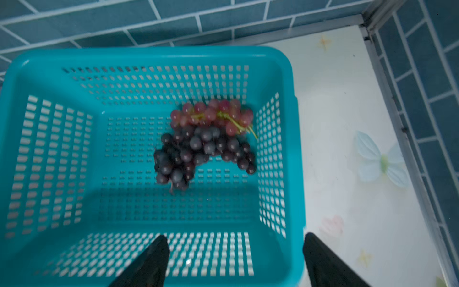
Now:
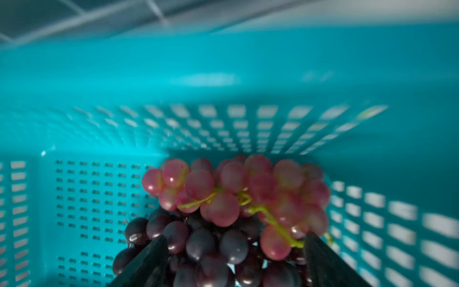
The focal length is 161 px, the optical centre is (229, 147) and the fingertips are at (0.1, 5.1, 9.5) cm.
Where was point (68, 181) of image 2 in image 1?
[115, 130]
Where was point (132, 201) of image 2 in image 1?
[157, 137]
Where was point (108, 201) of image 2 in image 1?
[141, 139]
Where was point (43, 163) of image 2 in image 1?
[101, 119]
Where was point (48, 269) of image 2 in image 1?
[95, 187]
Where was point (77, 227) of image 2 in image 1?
[119, 157]
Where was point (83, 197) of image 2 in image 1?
[124, 138]
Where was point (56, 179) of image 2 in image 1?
[107, 129]
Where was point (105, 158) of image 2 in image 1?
[141, 114]
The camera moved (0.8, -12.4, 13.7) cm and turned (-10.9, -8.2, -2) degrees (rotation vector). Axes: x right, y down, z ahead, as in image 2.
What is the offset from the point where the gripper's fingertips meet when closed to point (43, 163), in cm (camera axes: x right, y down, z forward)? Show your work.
Match in image 1: (101, 119)
Lens distortion: small
Corrected for the turn = (101, 119) rotated by (10.9, 8.2, 2) degrees = (131, 86)
Shift in x = 131 - 43 = 88 px
Pixels from centre = 131 - 229 = -98 px
Depth = (focal length · move right - pixels from centre · move ahead) / shift = (161 · 0.8 - (-98) · 13.7) / 88 = (128.8 - (-1342.6)) / 88 = 1471.4 / 88 = 16.7 cm
Right of the camera = (x - centre x) · depth / focal length = (43 - 229) · 16.7 / 161 = -19.3 cm
Down from the camera = (y - centre y) · depth / focal length = (163 - 147) · 16.7 / 161 = 1.7 cm
From the fingertips = (right, down, depth) - fingertips = (-19.3, 1.7, 16.7) - (0.1, 5.1, 9.5) = (-19.4, -3.4, 7.2) cm
Between the fingers? no
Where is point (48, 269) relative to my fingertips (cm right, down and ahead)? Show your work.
Match in image 1: (95, 187)
Lens distortion: small
Corrected for the turn = (95, 187) rotated by (10.9, 8.2, 2) degrees = (132, 150)
Shift in y = 150 - 269 = -119 px
Pixels from centre = 150 - 147 = 3 px
Depth = (focal length · move down - pixels from centre · move ahead) / shift = (161 · (-12.4) - 3 · 13.7) / (-119) = (-1996.4 - 41.1) / (-119) = -2037.5 / (-119) = 17.1 cm
Right of the camera ≈ -19.3 cm
Down from the camera ≈ 12.1 cm
From the fingertips = (right, down, depth) - fingertips = (-19.3, 12.1, 17.1) - (0.1, 5.1, 9.5) = (-19.4, 7.0, 7.6) cm
Between the fingers? no
